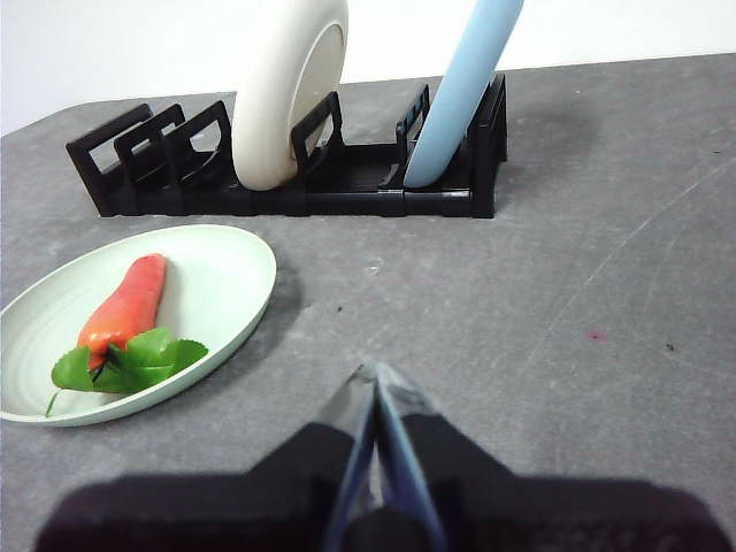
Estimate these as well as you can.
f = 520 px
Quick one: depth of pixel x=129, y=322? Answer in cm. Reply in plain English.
From where the picture was taken, pixel x=129, y=322 is about 31.5 centimetres away.
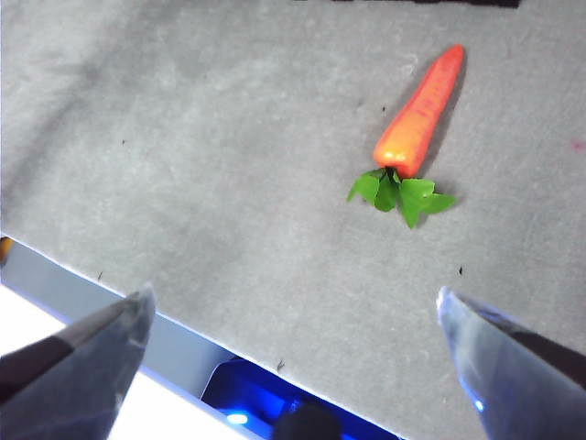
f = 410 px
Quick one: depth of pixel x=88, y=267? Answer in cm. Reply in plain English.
From where the picture was taken, pixel x=88, y=267 is about 43.7 centimetres away.
